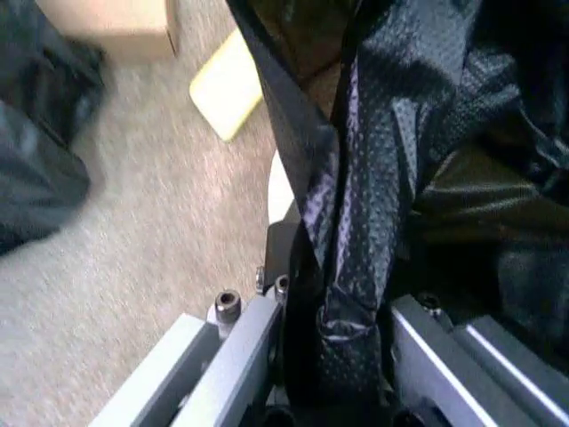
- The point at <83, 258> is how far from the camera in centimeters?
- Roughly 33.8 centimeters.
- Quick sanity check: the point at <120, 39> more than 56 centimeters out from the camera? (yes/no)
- No
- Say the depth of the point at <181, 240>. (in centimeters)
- I'd estimate 35.7 centimeters.
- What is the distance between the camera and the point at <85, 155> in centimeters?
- Maybe 34.7 centimeters.
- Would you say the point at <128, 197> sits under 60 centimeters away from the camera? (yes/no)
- Yes
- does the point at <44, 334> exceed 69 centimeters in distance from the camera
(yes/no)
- No
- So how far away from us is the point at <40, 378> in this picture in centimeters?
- 32.1 centimeters from the camera.
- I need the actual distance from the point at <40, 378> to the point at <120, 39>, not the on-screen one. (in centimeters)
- Best guess: 30.3 centimeters.
